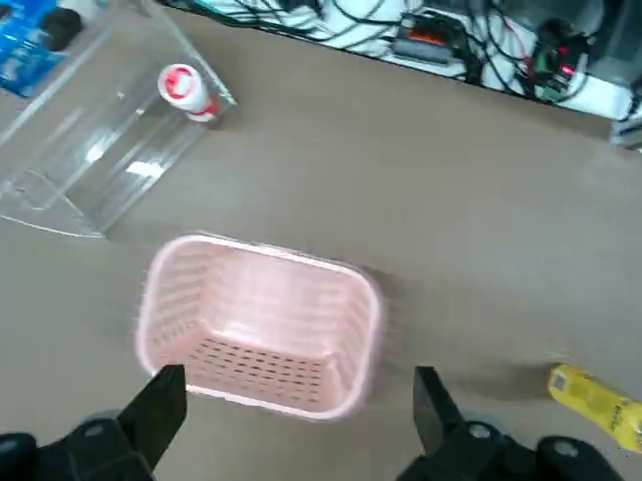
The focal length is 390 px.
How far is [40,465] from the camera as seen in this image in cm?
9.2

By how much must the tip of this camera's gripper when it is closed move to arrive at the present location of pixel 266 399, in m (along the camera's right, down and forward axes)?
(-0.063, 0.144, 0.336)

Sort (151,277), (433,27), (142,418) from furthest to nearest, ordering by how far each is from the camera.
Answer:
(433,27) > (151,277) > (142,418)

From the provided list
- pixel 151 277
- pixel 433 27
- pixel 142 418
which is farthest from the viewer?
pixel 433 27

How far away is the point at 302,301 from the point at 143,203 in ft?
1.016

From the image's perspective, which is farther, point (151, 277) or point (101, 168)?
point (101, 168)

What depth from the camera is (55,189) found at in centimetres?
63.5

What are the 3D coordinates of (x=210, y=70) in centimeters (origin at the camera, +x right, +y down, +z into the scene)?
(-17.2, -26.9, 59.2)

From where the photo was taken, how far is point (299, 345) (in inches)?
25.39

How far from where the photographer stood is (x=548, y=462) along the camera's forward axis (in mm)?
87

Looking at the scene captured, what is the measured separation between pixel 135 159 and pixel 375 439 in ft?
2.023

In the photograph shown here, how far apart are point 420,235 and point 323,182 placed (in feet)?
0.602

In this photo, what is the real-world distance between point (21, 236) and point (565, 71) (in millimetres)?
934

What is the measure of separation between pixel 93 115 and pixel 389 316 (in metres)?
0.590

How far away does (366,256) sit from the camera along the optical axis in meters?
0.647

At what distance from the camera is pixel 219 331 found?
644mm

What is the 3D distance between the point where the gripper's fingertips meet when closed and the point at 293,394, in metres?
0.391

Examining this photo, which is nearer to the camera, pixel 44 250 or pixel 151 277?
pixel 151 277

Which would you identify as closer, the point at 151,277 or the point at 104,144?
the point at 151,277

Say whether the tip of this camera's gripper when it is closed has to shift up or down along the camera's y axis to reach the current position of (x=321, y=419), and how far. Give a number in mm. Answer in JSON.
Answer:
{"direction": "down", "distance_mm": 163}

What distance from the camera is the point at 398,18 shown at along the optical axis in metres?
0.631

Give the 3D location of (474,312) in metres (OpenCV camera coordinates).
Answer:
(0.255, 0.111, 0.649)

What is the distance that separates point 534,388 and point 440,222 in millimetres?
323

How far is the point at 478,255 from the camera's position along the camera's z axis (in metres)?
0.646

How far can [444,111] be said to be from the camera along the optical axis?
0.640m

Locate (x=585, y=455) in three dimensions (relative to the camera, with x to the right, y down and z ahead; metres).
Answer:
(0.059, 0.047, 0.086)

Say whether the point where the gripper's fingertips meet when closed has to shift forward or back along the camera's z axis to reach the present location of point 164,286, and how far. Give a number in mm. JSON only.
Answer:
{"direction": "forward", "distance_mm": 344}
